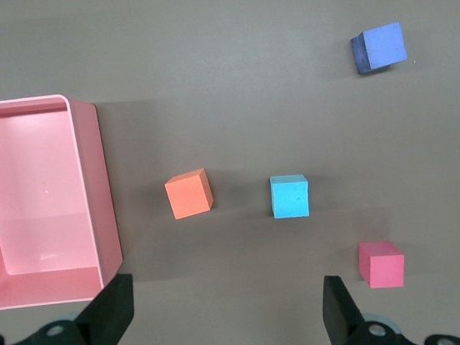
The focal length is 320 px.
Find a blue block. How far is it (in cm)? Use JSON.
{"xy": [377, 48], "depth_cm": 49.2}
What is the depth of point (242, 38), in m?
0.55
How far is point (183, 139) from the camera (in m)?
0.57
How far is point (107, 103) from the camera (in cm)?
56.2
